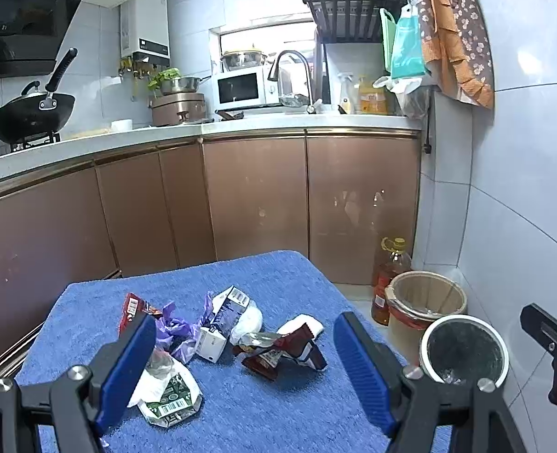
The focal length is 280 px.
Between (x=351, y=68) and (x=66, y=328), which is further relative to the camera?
(x=351, y=68)

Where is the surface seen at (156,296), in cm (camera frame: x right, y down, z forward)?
(-23.9, 13.9, 51.0)

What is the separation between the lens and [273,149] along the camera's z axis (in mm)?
1101

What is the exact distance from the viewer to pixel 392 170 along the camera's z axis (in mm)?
1020

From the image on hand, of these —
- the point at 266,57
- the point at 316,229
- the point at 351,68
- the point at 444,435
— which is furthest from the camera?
the point at 266,57

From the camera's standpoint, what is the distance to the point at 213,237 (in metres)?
1.302

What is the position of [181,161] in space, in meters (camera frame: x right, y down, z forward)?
(-0.365, -0.250, 1.014)

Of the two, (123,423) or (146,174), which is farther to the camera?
(146,174)

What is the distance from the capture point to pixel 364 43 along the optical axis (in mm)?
1293

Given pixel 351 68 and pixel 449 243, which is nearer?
pixel 449 243

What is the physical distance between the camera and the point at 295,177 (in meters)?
1.118

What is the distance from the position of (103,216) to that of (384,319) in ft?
3.528

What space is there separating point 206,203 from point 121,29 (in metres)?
1.169

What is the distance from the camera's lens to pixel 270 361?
0.336 meters

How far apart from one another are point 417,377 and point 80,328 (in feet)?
1.757

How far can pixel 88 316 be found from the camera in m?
0.432

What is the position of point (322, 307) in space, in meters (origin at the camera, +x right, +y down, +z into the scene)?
(0.077, 0.138, 0.469)

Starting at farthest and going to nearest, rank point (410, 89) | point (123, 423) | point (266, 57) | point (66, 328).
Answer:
point (266, 57), point (410, 89), point (66, 328), point (123, 423)

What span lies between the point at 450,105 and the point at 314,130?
52.1 centimetres

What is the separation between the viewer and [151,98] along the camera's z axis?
4.782ft

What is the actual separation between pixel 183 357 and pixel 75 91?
132.1 cm

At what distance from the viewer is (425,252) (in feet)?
3.043

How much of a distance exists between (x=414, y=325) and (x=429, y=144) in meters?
0.582
